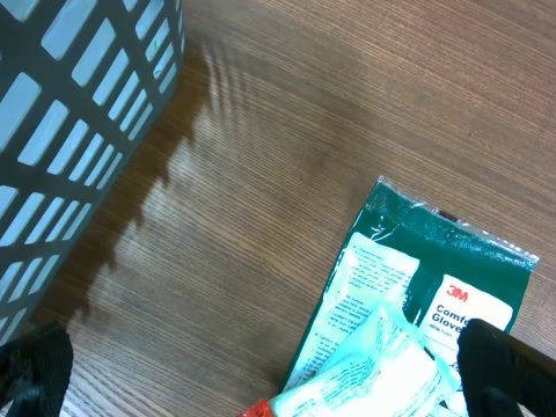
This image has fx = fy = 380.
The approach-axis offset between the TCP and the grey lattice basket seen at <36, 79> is 0.055 m.
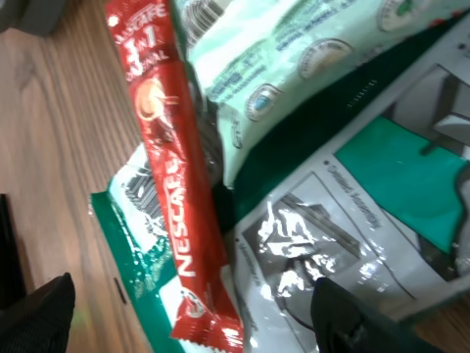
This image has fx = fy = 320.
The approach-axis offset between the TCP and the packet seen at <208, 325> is 0.015 m.
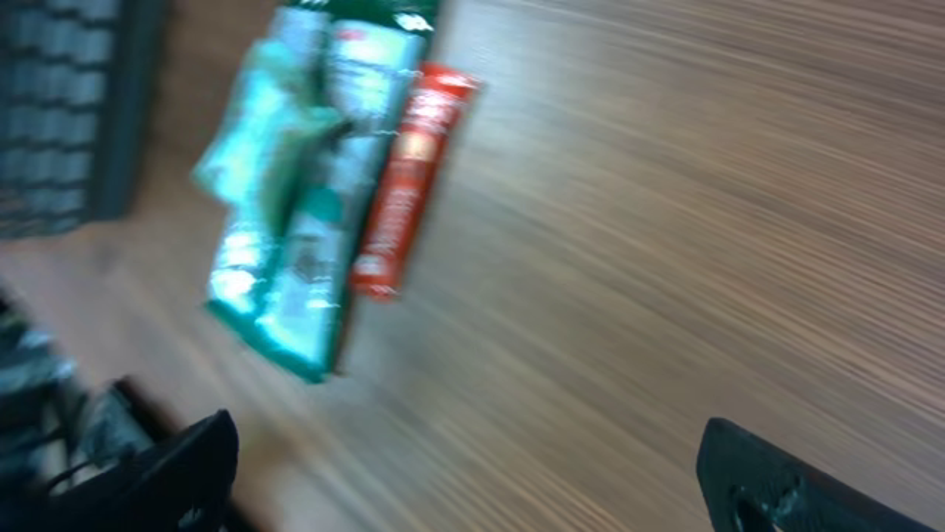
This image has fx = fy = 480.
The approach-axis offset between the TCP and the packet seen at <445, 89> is 0.236 m.
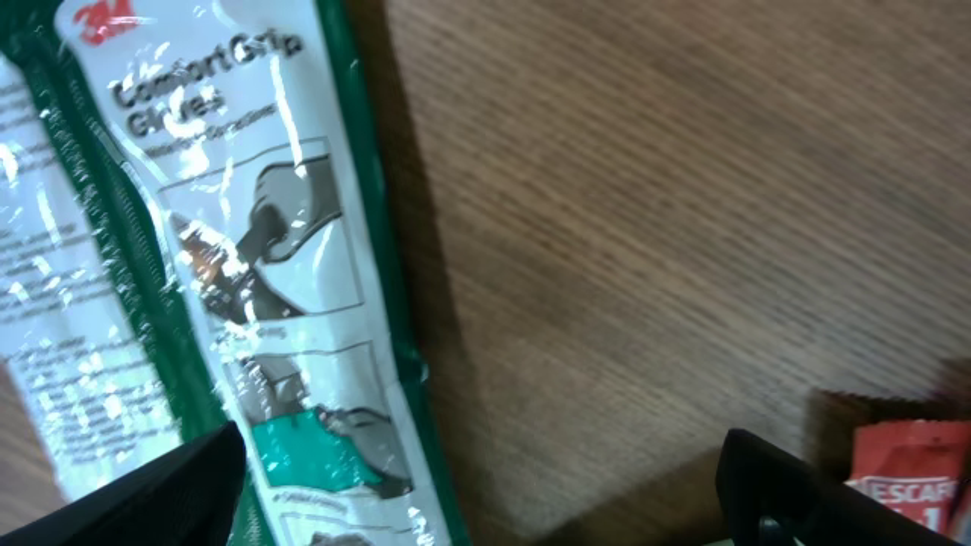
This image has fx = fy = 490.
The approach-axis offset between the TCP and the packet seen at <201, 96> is 0.045 m.
